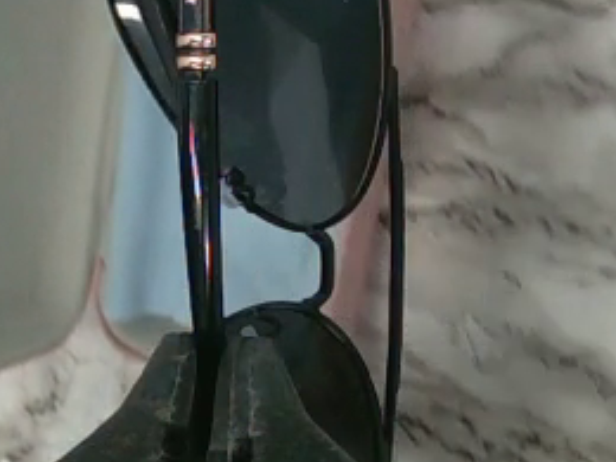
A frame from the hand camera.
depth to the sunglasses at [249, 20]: 13.5 centimetres
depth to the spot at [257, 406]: 10.9 centimetres
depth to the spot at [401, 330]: 20.6 centimetres
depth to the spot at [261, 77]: 13.8 centimetres
